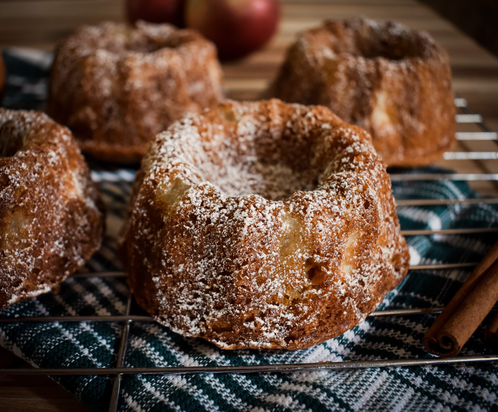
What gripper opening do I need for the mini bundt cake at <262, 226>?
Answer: My estimate is 3.8 inches.
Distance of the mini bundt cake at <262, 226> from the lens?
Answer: It's 10.3 inches away.
